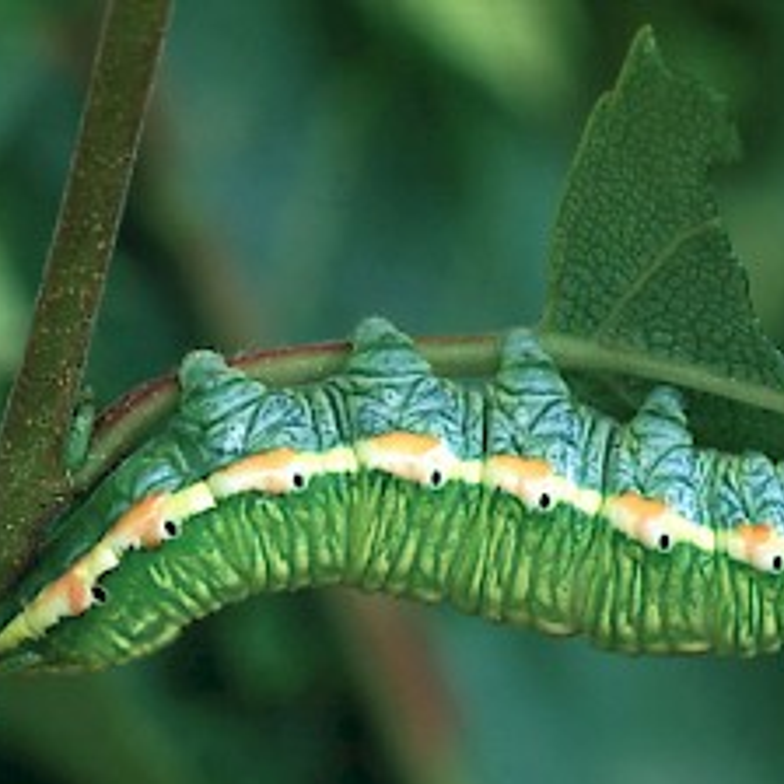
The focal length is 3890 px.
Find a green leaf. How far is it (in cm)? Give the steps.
Pixel: (666, 257)
Endpoints: (631, 47), (729, 446)
Apparent span = √((729 − 631)² + (446 − 47)²) = 411 px
True span ≈ 1.6 cm
Depth = focal length × true span ÷ apparent span = 3890 × 1.6 ÷ 411 = 15.1 cm
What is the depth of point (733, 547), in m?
0.171
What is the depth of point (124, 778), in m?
0.217
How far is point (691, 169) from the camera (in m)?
0.152
